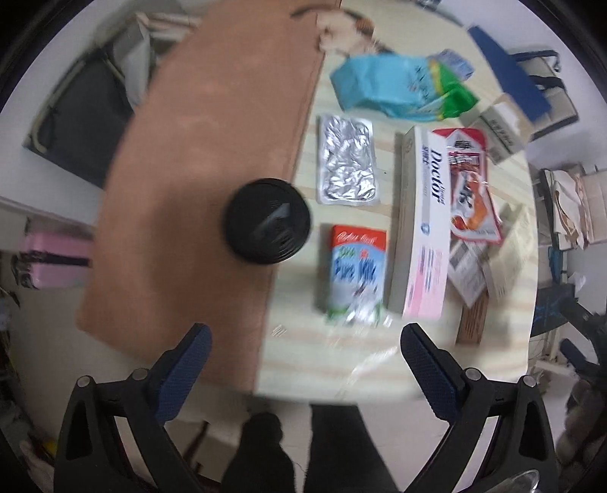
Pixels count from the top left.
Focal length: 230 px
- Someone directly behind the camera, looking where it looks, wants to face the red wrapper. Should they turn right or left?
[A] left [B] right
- B
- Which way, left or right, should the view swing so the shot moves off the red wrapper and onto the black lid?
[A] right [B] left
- B
